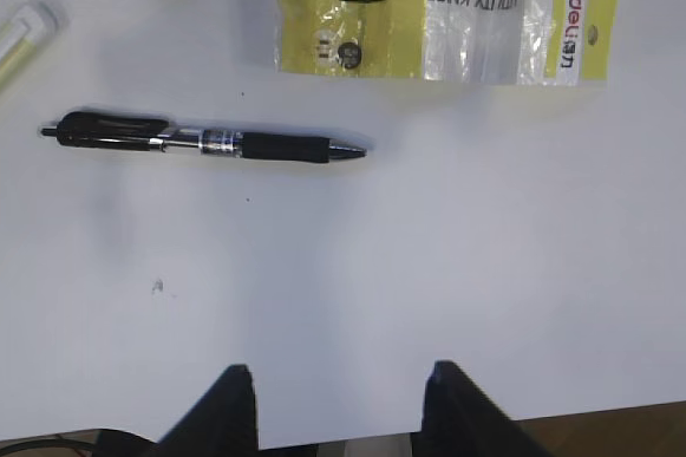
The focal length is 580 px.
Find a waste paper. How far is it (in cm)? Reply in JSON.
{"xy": [441, 40], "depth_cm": 22.9}
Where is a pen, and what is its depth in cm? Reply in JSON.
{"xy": [202, 139], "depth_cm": 25.5}
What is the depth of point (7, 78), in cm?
25.9
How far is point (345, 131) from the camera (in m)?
0.256
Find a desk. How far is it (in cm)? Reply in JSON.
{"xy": [457, 268], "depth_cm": 26.8}
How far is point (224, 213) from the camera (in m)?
0.272
